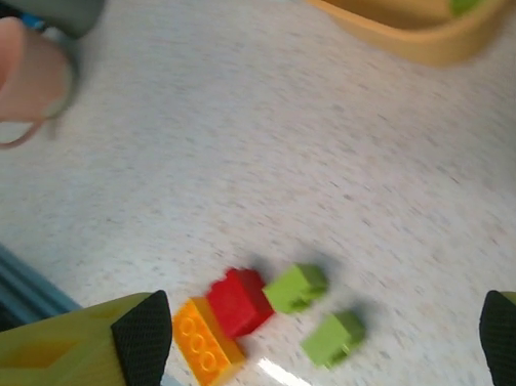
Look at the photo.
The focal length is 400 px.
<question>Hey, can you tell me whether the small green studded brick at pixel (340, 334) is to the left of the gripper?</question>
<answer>No</answer>
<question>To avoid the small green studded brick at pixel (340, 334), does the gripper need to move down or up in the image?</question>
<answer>Up</answer>
